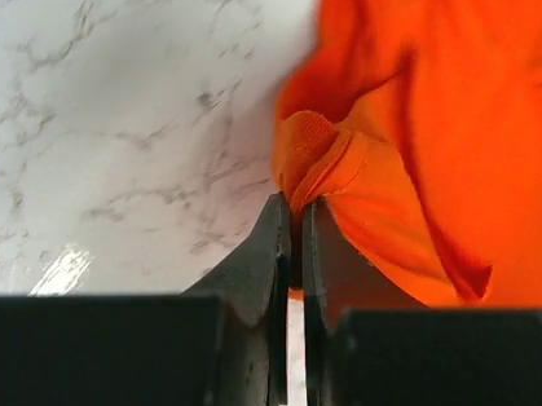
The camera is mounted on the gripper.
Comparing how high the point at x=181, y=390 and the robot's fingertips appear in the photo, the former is lower.
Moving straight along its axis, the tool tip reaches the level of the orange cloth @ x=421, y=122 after 13.1cm.
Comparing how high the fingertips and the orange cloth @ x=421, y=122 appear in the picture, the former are lower.
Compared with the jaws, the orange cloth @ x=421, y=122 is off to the right.
